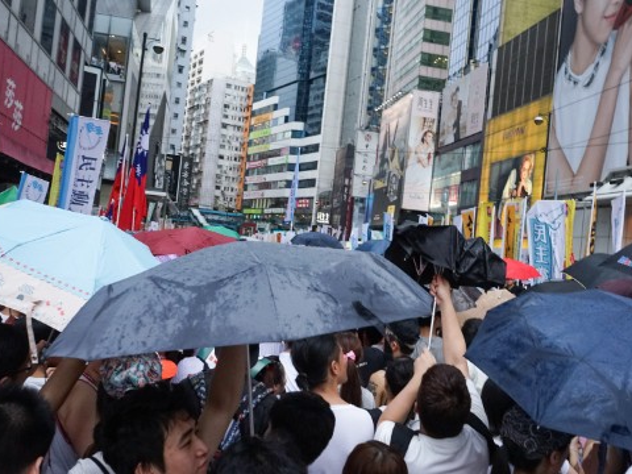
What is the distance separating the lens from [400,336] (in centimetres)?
541

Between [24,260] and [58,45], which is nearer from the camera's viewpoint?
[24,260]

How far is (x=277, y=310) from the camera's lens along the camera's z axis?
2.26m

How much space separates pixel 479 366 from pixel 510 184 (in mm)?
43265

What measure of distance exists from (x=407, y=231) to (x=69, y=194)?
9.85m

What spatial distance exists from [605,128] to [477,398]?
33.0 meters

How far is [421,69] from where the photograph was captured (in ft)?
249

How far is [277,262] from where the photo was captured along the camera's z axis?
8.24ft

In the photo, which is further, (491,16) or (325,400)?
(491,16)

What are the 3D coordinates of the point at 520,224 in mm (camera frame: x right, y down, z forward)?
(5730, -349, 18769)

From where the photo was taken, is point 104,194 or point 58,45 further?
point 104,194

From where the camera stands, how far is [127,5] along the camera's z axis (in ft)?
150

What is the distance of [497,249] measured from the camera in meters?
21.4

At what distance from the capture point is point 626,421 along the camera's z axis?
235cm

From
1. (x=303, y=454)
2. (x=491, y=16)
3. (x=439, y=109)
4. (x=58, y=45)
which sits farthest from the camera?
(x=439, y=109)

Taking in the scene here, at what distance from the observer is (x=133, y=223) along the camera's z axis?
11.4 meters

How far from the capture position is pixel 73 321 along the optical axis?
2.46m

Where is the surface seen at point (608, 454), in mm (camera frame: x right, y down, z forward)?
(1415, 1053, 3225)

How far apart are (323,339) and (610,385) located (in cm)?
171

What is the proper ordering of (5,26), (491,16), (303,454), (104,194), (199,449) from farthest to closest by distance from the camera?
(491,16), (104,194), (5,26), (303,454), (199,449)

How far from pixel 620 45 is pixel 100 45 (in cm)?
2969

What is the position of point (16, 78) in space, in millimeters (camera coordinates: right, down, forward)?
(-8207, -4352, 18912)

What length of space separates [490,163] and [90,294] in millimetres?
47584
